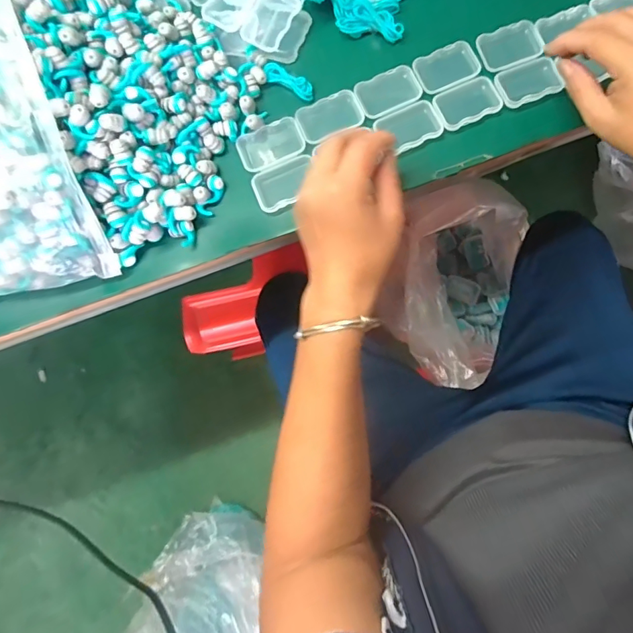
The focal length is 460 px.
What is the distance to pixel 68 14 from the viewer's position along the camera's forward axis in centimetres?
35.5

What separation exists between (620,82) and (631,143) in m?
0.04

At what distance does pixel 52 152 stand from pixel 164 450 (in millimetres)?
894

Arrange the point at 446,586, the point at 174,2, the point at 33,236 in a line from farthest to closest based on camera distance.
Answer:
the point at 174,2 > the point at 33,236 > the point at 446,586

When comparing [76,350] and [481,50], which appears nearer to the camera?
[481,50]

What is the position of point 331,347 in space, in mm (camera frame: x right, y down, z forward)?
(13, 17, 318)

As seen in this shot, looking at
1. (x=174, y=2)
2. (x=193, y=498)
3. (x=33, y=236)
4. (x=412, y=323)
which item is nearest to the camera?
(x=33, y=236)

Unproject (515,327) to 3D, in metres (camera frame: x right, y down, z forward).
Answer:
(0.237, 0.010, 0.527)

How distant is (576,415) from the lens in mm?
420

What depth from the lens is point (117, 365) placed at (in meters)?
1.13

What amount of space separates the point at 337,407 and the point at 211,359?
2.722ft

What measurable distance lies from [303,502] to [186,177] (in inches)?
10.14

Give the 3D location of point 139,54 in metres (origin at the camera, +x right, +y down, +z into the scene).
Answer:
(-0.141, -0.215, 0.365)

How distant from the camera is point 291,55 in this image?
1.309 feet

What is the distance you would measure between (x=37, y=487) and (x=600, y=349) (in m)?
1.22

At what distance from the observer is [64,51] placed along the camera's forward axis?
1.156 feet

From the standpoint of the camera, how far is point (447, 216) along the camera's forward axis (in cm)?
56.3

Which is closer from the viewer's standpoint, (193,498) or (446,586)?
(446,586)

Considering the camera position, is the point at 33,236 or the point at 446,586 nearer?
the point at 446,586

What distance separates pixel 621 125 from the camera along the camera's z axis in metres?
0.28

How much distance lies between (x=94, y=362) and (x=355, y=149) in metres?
1.03

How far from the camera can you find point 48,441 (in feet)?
4.00

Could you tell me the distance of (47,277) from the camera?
1.243 ft
